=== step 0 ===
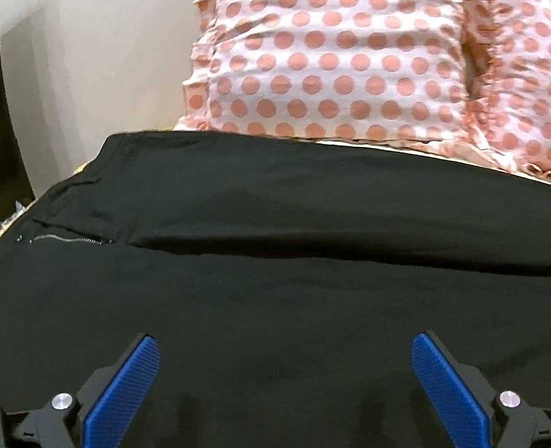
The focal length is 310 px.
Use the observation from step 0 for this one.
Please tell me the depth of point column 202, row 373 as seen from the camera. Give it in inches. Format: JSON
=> {"result_in": 5.2}
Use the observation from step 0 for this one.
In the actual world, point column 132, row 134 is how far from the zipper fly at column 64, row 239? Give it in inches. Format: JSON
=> {"result_in": 9.5}
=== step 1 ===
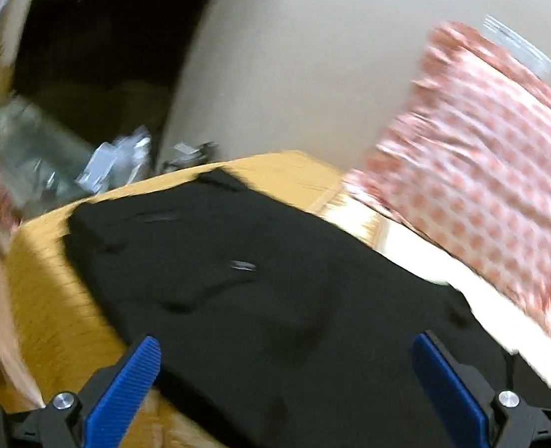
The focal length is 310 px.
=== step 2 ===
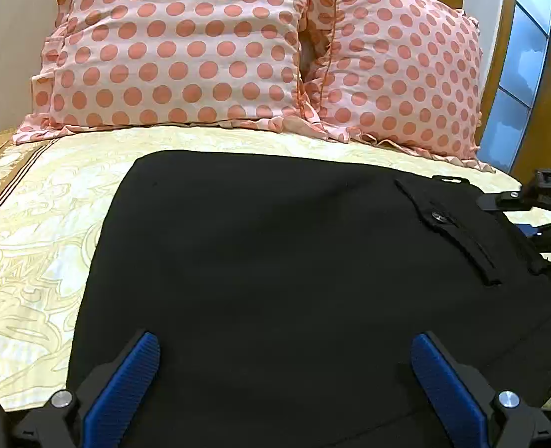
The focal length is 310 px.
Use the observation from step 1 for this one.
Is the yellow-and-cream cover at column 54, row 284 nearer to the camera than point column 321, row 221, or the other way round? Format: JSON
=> {"result": "yellow-and-cream cover at column 54, row 284"}
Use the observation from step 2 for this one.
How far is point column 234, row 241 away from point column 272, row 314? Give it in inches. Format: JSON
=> {"result_in": 1.9}
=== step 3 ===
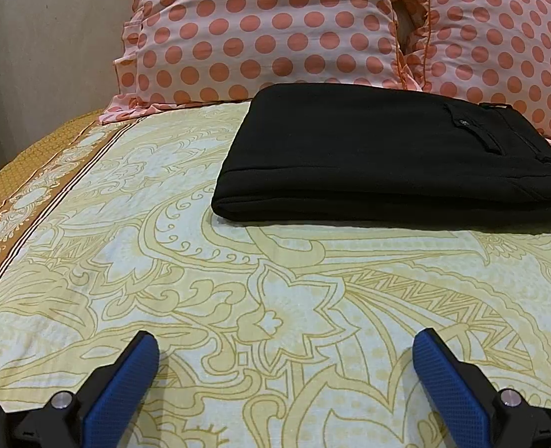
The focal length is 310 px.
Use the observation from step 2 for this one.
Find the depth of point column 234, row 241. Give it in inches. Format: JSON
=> {"result_in": 6.4}
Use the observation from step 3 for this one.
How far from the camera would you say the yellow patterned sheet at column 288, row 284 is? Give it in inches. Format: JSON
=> {"result_in": 5.5}
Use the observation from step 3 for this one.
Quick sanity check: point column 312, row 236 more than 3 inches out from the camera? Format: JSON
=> {"result": true}
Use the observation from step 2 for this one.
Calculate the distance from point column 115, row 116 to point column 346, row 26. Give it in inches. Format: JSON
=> {"result_in": 16.6}
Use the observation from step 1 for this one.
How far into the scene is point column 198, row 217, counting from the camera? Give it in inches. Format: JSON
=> {"result_in": 9.2}
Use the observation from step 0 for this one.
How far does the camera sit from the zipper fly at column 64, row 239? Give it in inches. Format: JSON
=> {"result_in": 9.4}
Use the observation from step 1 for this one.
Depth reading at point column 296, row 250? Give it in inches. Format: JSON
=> {"result_in": 9.4}
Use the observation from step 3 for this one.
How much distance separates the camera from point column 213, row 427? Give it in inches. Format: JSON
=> {"result_in": 3.4}
